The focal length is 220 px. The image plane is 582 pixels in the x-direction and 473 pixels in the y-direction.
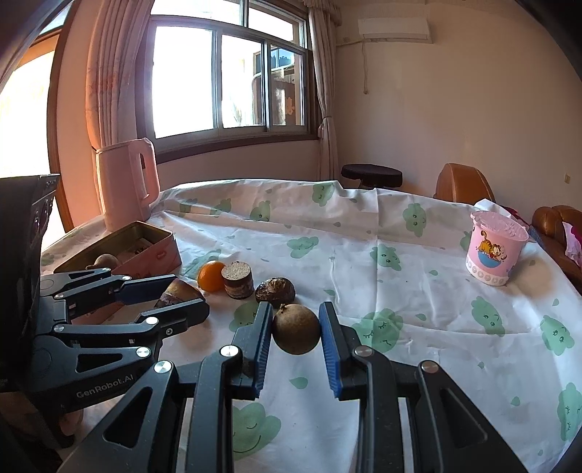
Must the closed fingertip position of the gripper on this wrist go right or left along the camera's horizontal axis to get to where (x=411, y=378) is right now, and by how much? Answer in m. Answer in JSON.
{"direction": "right", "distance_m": 0.041}

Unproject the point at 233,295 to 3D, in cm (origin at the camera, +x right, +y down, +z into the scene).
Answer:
(-6.6, 4.8, 23.4)

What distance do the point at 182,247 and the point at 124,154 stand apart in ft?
0.98

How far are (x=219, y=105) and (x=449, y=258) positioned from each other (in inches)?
63.65

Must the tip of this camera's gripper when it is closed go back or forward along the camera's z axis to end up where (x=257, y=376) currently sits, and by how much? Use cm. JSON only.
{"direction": "back", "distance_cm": 5.9}

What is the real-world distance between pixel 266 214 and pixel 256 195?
0.05 m

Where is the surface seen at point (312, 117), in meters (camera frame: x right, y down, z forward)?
(0.200, -1.403, 2.044)

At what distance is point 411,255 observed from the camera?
0.30m

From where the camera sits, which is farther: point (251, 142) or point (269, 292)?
point (251, 142)

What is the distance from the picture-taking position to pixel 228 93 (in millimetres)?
1324

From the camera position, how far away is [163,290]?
15.7 centimetres

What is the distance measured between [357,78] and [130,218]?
2567mm

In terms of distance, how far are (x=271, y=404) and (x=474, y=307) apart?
245 mm

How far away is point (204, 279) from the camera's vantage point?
0.787 feet

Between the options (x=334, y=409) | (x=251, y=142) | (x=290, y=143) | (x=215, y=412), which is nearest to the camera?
(x=215, y=412)

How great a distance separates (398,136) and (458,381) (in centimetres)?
243.5

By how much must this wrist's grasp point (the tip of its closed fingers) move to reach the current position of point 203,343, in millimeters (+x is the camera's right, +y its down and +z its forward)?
(-84, 49, 53)

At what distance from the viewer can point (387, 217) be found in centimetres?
35.3

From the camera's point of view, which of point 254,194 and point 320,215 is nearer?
point 320,215

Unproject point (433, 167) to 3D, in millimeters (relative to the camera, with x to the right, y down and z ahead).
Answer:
(1441, -856, 1852)

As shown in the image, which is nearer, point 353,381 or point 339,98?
point 353,381

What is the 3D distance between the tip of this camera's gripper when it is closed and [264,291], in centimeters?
9.9

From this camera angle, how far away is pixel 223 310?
22.2 cm

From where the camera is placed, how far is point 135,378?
67 mm

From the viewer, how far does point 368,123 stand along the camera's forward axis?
80.75 inches

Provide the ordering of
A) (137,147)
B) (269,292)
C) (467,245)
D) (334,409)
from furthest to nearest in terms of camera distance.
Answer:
1. (137,147)
2. (467,245)
3. (269,292)
4. (334,409)

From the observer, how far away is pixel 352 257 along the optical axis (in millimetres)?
300
